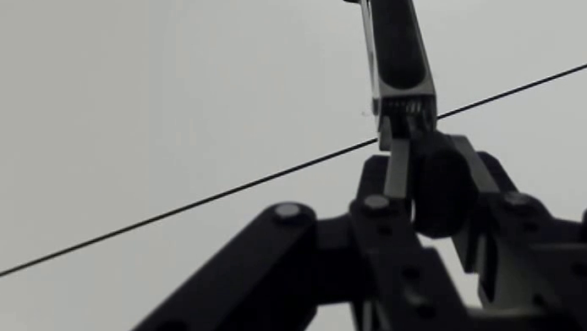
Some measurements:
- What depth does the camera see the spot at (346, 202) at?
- It's roughly 0.683 m from the lens.
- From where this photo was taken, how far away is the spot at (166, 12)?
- About 0.509 m from the camera.
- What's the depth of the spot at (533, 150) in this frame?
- 0.695 m.
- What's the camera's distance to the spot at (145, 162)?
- That's 0.597 m.
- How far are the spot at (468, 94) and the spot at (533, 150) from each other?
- I get 0.135 m.
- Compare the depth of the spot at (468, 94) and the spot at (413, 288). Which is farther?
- My answer is the spot at (468, 94).
